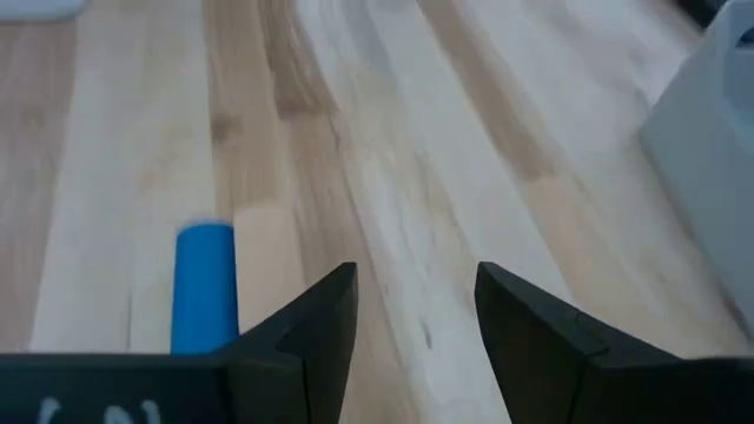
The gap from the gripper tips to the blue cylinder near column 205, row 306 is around 102 mm.
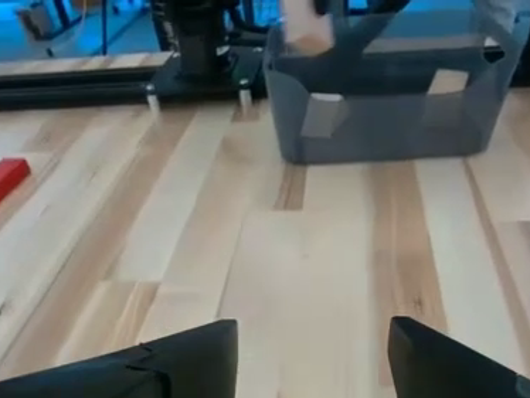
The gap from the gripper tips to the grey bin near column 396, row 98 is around 301 mm.
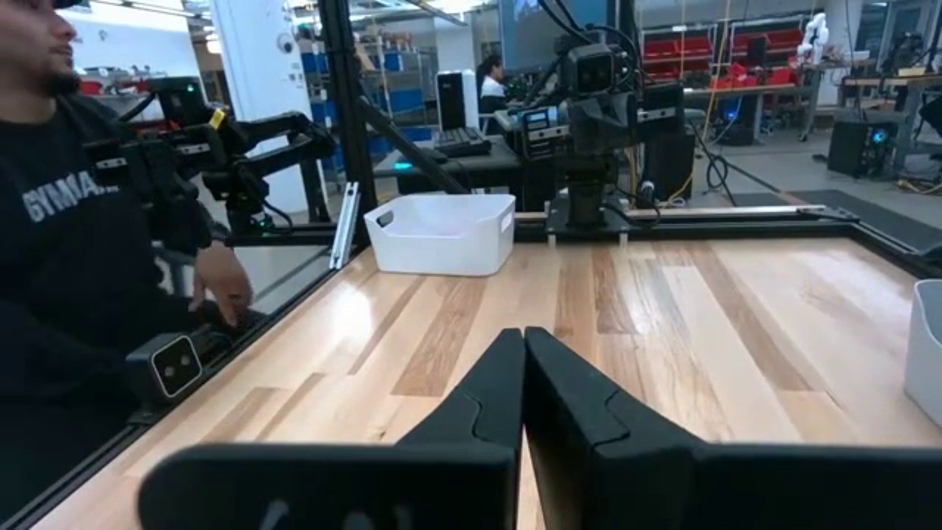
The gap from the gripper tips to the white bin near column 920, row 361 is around 389 mm.
